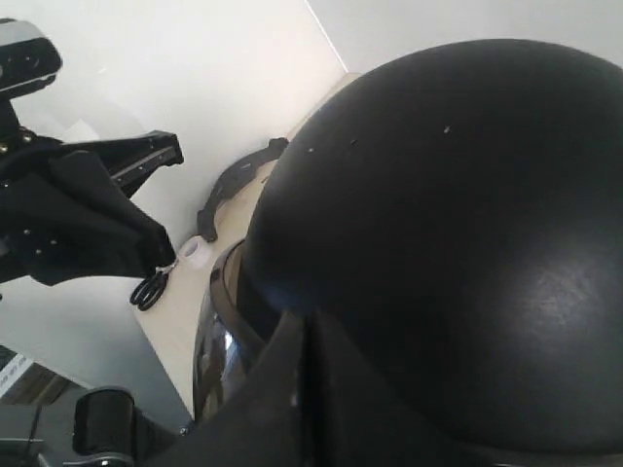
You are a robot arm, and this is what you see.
[request] Between the tape roll at <195, 252> and the spot at pixel <286, 434>, how far is it?
[reply] ~98.9 cm
[request] Check the photo: how much farther is the spot at pixel <207, 213> than the helmet at <449, 234>?
[reply] ~92.7 cm
[request] Which is nearer in depth, the spot at pixel <286, 434> or the tape roll at <195, 252>?
[reply] the spot at pixel <286, 434>
[request] In the actual world, the helmet at <449, 234> is how far from the spot at pixel <358, 407>?
[reply] ~9.4 cm
[request] Is the spot at pixel <580, 177> more distant from the camera than 10 cm?
[reply] yes
[request] Which is further off, the spot at pixel <577, 254> or the spot at pixel <315, 245>?
[reply] the spot at pixel <315, 245>
[request] Find the distance between the spot at pixel <32, 304> and the camera.
[reply] ~93.0 cm
[request] What's the z-distance of the spot at pixel <358, 407> from the camera?
[reply] ~7.4 cm
